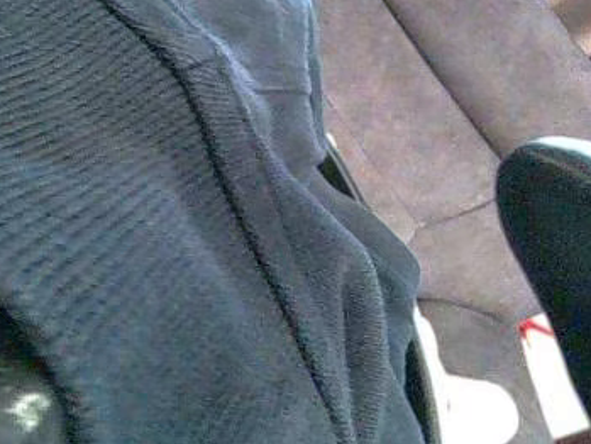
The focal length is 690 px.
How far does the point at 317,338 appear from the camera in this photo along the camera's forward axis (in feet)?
0.316

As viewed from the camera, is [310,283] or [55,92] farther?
[310,283]

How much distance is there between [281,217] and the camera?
0.348 ft

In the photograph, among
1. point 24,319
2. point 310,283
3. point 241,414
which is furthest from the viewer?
point 310,283

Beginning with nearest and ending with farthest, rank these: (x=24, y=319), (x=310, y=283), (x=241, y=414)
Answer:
(x=24, y=319) → (x=241, y=414) → (x=310, y=283)

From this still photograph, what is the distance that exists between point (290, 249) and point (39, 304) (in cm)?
5.3

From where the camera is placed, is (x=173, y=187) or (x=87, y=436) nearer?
(x=87, y=436)

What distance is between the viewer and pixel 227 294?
3.27 inches

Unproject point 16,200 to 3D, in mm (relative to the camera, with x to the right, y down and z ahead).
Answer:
(-25, -2, 60)

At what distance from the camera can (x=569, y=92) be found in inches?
44.02

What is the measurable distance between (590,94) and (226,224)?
1.171 meters

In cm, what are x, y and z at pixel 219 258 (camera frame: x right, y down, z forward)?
(-1.0, 0.5, 8.8)

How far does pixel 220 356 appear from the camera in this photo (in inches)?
3.07

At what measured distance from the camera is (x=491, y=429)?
0.945 metres

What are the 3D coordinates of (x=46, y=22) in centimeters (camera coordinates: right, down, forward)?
(-2.9, -2.3, 7.5)

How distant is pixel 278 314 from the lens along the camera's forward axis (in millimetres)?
95

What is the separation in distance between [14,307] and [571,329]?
0.068 metres

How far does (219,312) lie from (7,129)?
0.031 metres

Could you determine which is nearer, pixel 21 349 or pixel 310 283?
pixel 21 349

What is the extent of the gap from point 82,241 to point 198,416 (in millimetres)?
23

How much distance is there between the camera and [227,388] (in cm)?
7.9

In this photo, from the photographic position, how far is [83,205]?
0.217ft
